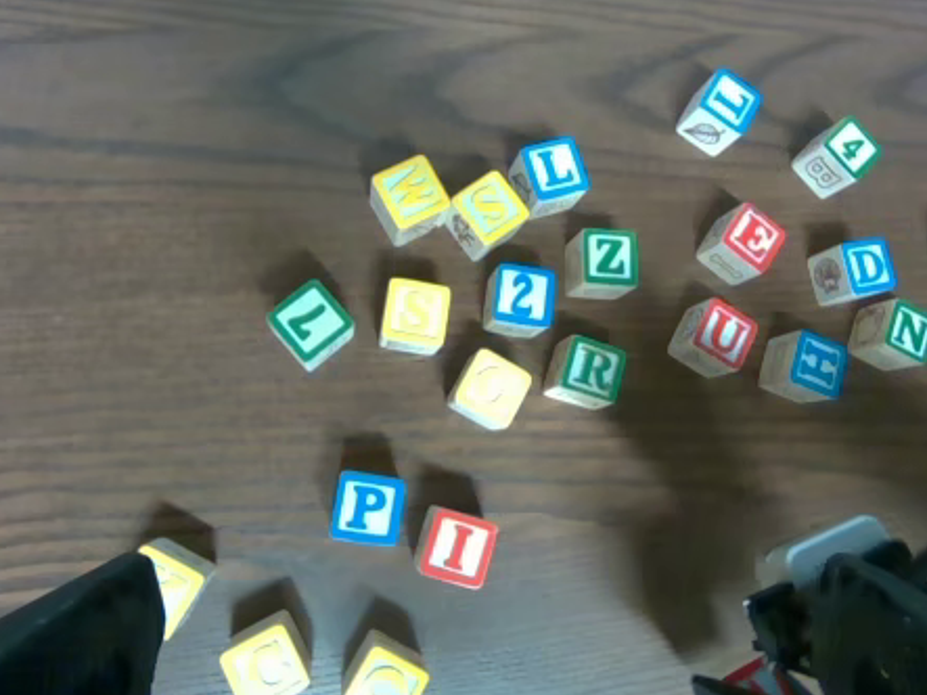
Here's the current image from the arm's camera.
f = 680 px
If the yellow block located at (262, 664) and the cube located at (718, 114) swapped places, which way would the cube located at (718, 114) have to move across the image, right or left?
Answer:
left
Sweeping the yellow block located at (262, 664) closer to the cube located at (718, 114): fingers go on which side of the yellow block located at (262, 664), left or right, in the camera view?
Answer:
left
